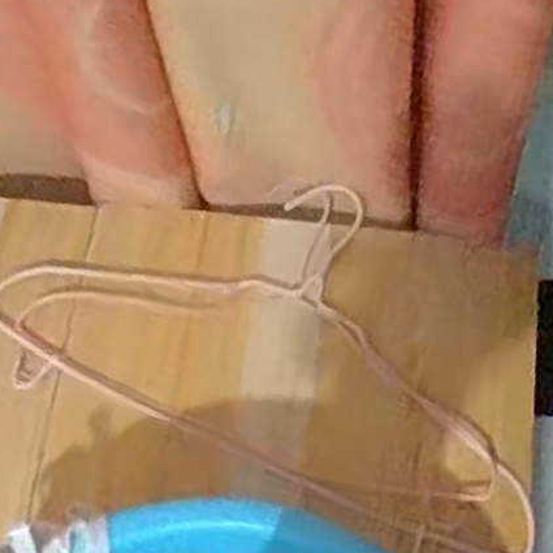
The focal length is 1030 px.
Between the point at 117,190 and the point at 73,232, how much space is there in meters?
0.05

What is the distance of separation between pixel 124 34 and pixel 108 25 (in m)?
0.01

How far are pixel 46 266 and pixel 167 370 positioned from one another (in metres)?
0.13

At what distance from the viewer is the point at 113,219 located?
82.9cm

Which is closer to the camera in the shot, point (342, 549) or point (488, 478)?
point (342, 549)

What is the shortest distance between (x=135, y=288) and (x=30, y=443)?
139mm

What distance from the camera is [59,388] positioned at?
768mm

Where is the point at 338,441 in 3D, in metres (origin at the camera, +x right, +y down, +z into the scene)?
(0.045, 0.118, 0.731)

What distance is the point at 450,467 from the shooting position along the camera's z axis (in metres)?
0.72

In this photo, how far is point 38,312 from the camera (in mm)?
790

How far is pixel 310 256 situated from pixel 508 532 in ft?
0.83

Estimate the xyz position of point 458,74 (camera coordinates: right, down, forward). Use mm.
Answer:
(113, -125, 644)

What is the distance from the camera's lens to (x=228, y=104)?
27.79 inches

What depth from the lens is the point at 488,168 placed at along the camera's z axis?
2.373 ft

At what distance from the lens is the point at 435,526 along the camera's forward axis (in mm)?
705

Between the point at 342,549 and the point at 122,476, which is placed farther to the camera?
the point at 122,476

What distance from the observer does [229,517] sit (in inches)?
24.10

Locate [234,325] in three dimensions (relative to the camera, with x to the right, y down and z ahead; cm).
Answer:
(-3.1, 3.8, 77.3)

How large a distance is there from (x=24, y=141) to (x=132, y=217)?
0.404 ft

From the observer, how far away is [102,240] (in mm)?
830
